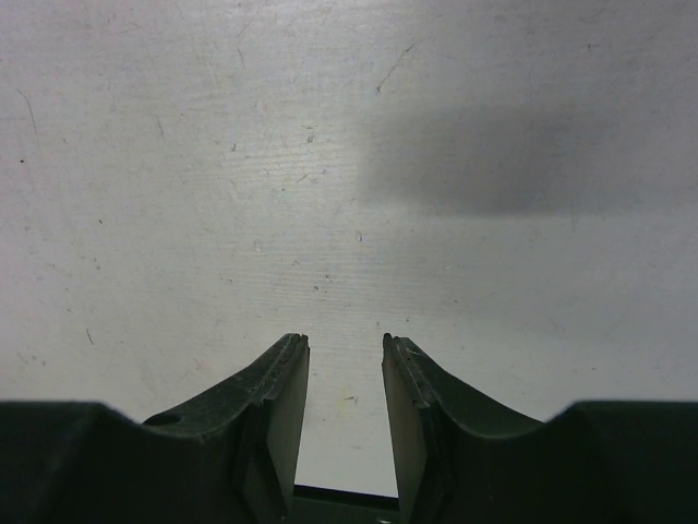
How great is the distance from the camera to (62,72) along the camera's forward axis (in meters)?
0.192

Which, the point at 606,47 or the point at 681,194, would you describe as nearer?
the point at 606,47

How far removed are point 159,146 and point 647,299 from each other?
0.241m

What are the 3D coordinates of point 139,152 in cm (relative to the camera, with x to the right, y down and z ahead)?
(-10.1, -5.3, 20.7)

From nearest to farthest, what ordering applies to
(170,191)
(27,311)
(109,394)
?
(170,191), (27,311), (109,394)

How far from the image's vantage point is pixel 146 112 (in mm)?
195

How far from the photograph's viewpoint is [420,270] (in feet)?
0.699

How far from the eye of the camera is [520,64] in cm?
15.8

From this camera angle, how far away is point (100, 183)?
22.1 cm

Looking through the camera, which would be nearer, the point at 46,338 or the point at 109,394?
the point at 46,338

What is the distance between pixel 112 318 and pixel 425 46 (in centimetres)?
24.3

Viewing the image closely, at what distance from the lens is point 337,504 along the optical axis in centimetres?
34.3

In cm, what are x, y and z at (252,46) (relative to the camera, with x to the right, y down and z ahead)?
(-3.8, -8.6, 17.2)

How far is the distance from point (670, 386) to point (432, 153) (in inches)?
7.01

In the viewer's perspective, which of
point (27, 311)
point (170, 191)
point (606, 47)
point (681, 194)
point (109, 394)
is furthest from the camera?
point (109, 394)

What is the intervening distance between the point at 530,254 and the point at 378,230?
2.79 inches

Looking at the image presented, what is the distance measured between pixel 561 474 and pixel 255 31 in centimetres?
18.0

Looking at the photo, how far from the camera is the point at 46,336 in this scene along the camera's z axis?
0.297 metres

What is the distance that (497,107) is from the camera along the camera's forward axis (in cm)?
16.7

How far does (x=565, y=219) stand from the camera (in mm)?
186

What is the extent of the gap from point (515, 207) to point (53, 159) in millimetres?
228

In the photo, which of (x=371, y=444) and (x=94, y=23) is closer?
(x=94, y=23)

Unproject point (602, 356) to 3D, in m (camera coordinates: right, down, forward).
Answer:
(0.132, 0.050, 0.220)
